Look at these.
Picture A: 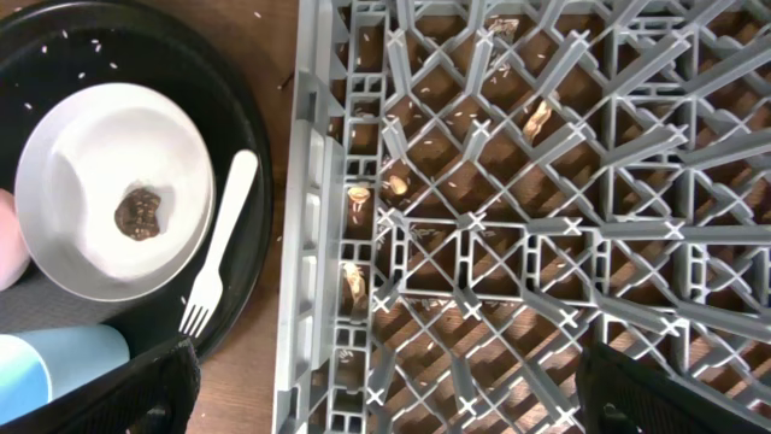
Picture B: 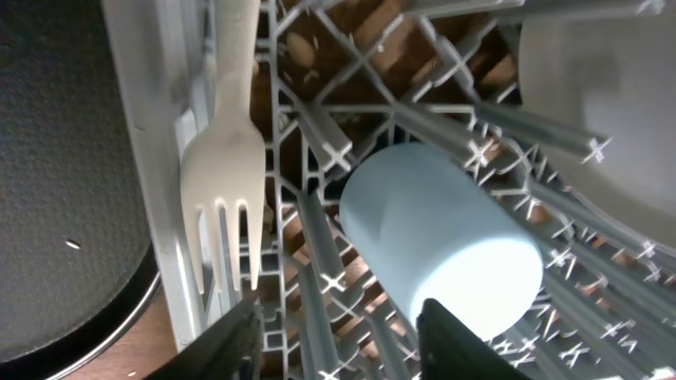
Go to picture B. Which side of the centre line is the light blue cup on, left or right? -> right
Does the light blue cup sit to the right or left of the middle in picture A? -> left
